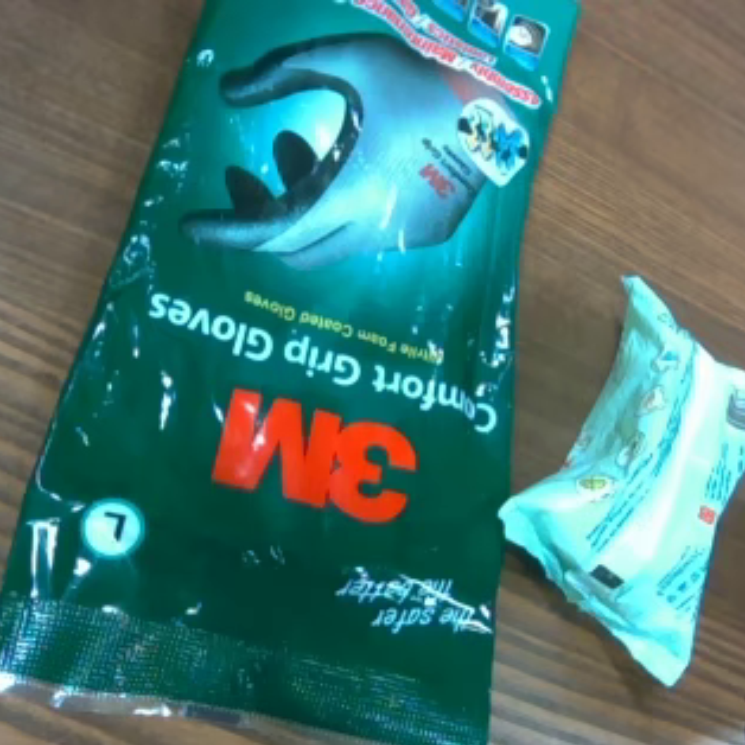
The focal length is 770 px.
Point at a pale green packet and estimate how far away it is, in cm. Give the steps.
Position in the image: (615, 520)
Edges: (582, 609), (714, 362)
Apparent span = sqrt((714 - 582)^2 + (609 - 362)^2) = 280 px
Actual span ≈ 9.6 cm
Depth = focal length * actual span / apparent span = 770 * 9.6 / 280 = 26.4 cm
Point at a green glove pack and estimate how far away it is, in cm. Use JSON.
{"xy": [257, 561], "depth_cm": 21.2}
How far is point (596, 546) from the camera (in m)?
0.241
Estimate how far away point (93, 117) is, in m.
0.240
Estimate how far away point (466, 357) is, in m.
0.250
